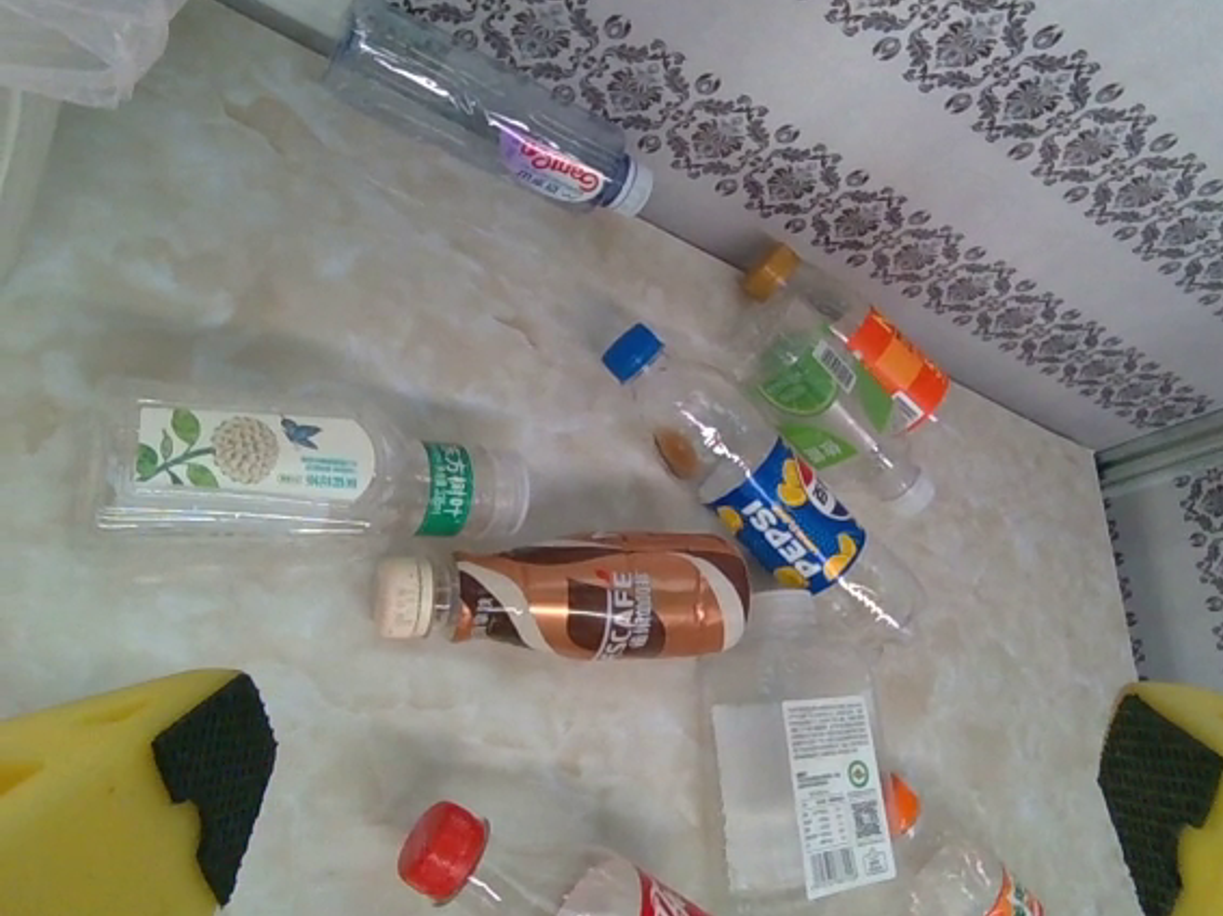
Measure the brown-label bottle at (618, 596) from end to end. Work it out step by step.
Actual size: about 13.1 cm
Edge pixels: (461, 596), (748, 596)
Size in the image = 748 - 461 = 287 px
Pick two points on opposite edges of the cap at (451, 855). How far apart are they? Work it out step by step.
Actual size: about 2.6 cm
Edge pixels: (412, 832), (473, 869)
Size in the image = sqrt((473 - 412)^2 + (869 - 832)^2) = 71 px
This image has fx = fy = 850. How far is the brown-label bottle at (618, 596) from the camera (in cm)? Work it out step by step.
Distance from the camera = focal length * actual size / size in the image = 850 * 13.1 / 287 = 38.8 cm
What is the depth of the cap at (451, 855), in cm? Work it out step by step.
Distance from the camera = focal length * actual size / size in the image = 850 * 2.6 / 71 = 31.1 cm
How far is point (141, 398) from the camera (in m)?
0.28
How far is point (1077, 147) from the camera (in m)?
0.50
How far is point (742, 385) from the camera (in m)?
0.54
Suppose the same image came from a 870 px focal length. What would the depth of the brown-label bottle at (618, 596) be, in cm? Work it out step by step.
Distance from the camera = focal length * actual size / size in the image = 870 * 13.1 / 287 = 39.7 cm
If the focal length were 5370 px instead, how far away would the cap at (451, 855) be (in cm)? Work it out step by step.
Distance from the camera = focal length * actual size / size in the image = 5370 * 2.6 / 71 = 196.6 cm
